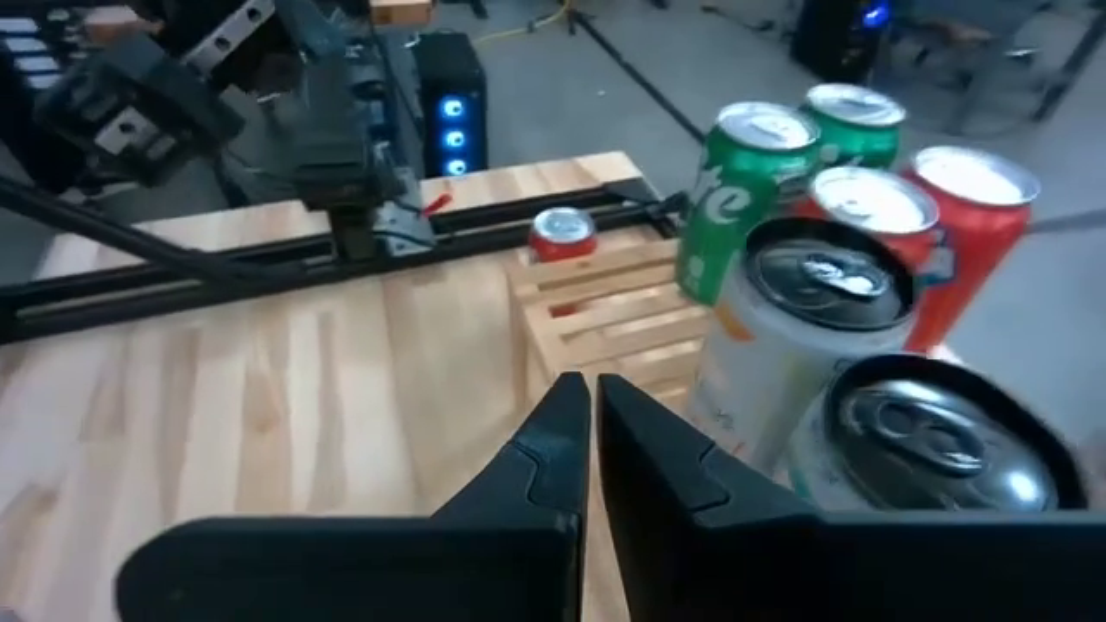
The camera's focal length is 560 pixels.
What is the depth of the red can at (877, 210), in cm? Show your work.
Physical size ≈ 5.7 cm
Opposite edges: (814, 179), (931, 237)
Size in pixels = √((931 − 814)² + (237 − 179)²) = 131 px
Distance from the camera = focal length × physical size / size in pixels = 560 × 5.7 / 131 = 24.4 cm
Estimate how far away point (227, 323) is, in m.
0.592
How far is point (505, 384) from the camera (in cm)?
54.4
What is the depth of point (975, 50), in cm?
282.8
